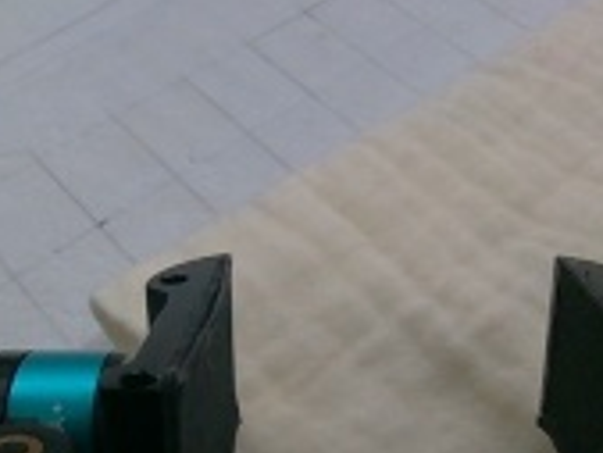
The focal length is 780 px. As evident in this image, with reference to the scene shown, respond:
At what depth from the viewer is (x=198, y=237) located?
0.148m

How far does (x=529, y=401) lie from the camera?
11.0cm

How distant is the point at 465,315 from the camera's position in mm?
125

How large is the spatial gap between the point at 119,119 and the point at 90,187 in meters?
0.020

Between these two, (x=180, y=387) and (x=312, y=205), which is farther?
(x=312, y=205)

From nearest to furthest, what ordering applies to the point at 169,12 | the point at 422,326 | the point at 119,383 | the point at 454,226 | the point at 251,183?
the point at 119,383 → the point at 422,326 → the point at 454,226 → the point at 251,183 → the point at 169,12

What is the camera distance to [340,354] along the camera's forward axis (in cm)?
12.0

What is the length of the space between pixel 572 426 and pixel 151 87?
128mm

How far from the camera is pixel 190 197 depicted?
16.4cm

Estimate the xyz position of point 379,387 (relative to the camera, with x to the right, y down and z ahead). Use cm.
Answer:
(1.2, 2.4, 11.4)

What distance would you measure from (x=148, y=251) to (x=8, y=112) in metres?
0.052

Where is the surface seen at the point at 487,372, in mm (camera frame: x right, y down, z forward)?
(28, 22, 115)

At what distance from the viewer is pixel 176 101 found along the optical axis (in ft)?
0.596

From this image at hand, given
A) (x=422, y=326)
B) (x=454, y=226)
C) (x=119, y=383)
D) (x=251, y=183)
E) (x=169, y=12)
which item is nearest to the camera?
(x=119, y=383)

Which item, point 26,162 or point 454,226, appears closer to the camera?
point 454,226

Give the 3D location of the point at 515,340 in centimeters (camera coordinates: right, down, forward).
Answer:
(3.4, 1.8, 12.0)

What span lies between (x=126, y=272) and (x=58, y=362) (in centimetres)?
5.6

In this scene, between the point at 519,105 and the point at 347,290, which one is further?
the point at 519,105

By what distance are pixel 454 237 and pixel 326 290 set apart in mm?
28

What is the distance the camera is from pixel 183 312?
0.084 m

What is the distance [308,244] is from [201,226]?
2.8 centimetres

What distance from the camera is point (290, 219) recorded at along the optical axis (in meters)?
0.147

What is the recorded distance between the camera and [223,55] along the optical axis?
19.2 cm
